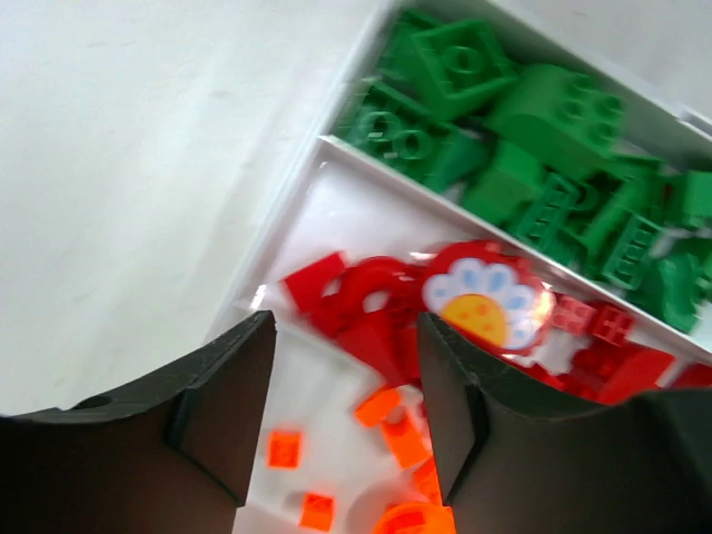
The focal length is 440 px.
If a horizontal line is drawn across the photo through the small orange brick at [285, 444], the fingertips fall above it.
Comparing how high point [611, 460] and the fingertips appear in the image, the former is lower.
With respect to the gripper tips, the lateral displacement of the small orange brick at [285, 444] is 3.2 centimetres left.
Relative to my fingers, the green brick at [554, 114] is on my right.
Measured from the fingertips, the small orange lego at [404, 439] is 9.4 centimetres away.
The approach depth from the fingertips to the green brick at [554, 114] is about 7.4 centimetres.
